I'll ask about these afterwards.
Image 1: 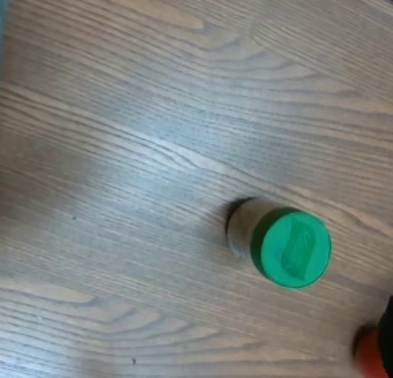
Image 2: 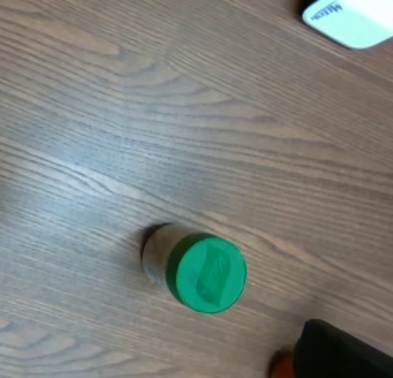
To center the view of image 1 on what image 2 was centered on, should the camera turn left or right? right
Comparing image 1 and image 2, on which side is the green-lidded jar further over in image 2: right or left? left
